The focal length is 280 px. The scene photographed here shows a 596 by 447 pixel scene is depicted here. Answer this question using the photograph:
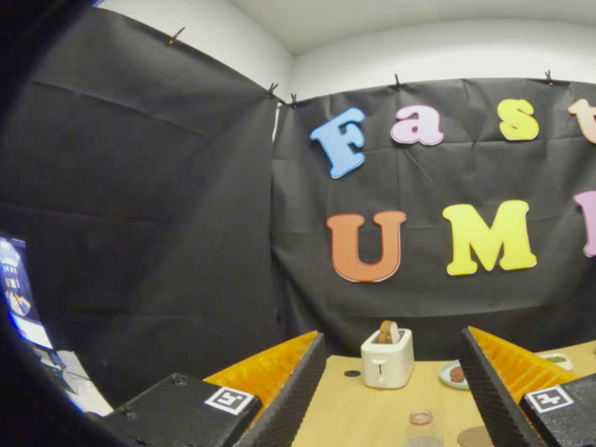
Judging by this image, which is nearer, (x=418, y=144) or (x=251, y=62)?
(x=418, y=144)

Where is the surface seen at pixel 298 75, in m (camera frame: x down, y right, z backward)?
(-1.528, -0.117, -2.198)

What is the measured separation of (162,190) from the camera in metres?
0.90

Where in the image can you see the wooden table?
[358,434]

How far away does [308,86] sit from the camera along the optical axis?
207.8 cm

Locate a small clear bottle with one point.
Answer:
[423, 444]

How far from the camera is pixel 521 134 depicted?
2.783 feet

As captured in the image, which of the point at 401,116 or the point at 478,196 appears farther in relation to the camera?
the point at 401,116

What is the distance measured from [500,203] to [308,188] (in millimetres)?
827

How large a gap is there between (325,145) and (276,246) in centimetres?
58.2

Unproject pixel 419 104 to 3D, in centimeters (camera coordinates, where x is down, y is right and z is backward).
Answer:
(-66.9, 53.4, -111.8)

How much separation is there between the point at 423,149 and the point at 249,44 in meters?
1.97

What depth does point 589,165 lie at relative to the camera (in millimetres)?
650

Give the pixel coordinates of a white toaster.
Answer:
(386,357)

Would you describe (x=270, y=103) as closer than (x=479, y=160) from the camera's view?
No

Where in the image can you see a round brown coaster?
[476, 438]

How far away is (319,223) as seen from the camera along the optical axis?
1179mm

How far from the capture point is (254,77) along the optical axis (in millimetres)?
1999

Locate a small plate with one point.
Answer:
(463,385)

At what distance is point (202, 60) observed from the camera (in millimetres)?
970

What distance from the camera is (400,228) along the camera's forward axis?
1.00 metres

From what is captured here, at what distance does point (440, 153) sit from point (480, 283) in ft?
2.09
